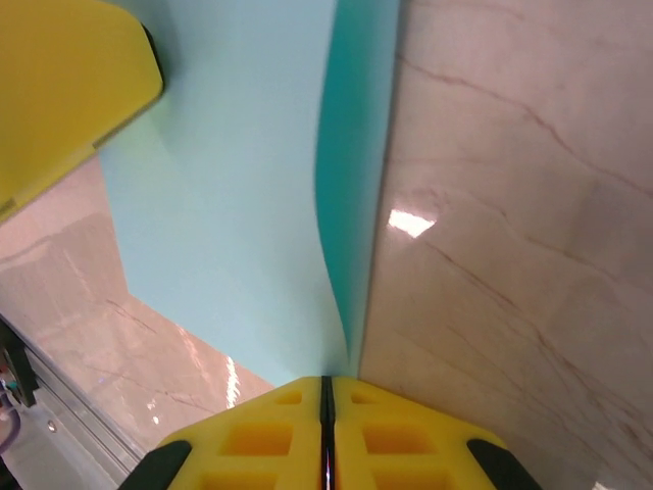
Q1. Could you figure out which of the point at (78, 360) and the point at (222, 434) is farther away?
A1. the point at (78, 360)

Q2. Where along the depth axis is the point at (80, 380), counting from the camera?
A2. 0.227 m

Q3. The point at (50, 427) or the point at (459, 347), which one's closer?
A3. the point at (459, 347)

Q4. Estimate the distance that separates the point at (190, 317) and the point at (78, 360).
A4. 0.136 m

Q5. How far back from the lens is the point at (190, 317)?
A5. 0.122 m

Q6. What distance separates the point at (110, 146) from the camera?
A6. 0.113 m

